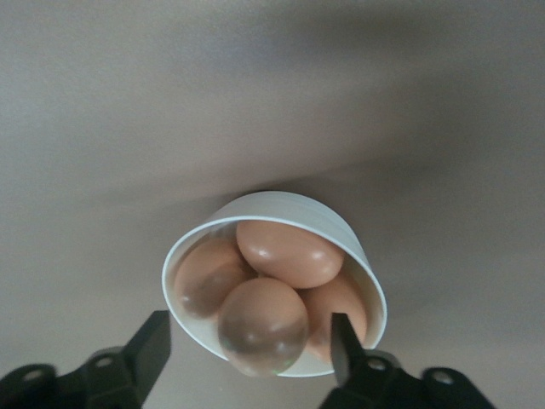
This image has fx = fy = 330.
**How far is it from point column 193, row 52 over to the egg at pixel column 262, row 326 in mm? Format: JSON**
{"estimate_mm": 132}

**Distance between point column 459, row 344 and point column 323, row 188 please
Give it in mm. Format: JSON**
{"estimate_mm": 156}

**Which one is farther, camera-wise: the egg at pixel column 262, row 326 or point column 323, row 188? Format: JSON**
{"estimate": "point column 323, row 188"}

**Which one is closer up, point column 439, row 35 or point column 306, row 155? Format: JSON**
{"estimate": "point column 439, row 35"}

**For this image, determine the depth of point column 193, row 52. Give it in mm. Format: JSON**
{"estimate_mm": 158}

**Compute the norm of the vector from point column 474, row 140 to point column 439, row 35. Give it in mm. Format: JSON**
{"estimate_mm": 52}

